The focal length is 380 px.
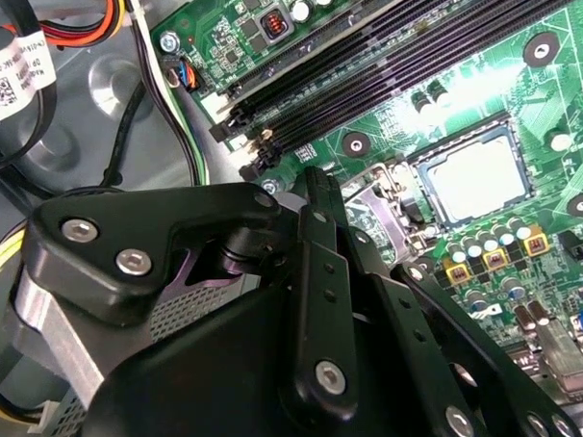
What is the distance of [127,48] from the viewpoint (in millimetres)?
160

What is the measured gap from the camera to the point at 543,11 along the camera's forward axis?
0.423ft

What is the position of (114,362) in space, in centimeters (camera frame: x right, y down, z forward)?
(-3.1, 2.5, 6.6)

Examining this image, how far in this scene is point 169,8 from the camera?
0.478 ft

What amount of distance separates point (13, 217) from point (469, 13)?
0.225 meters

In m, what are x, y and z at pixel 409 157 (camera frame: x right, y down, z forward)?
(0.051, -0.026, 0.165)

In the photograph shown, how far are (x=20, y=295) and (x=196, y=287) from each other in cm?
4.1

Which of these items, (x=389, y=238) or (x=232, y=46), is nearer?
(x=232, y=46)

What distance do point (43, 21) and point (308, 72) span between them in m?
0.088

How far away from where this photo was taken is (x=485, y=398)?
9.0 cm

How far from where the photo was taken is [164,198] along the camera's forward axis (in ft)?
0.306

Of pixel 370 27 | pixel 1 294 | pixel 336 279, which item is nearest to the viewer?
pixel 336 279

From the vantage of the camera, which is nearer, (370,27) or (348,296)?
(348,296)

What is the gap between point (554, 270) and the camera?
19.2cm

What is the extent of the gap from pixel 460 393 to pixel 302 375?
35 millimetres

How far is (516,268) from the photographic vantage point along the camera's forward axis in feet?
0.631

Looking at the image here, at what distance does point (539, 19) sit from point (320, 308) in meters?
0.134

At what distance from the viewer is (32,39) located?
88mm

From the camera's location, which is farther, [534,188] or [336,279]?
[534,188]

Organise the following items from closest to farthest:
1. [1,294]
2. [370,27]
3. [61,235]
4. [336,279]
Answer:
[61,235] < [336,279] < [370,27] < [1,294]

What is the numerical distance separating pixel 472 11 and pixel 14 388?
227 millimetres

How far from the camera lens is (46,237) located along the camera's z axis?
0.068 metres

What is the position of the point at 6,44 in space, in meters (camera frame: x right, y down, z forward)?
(-0.064, -0.039, 0.083)
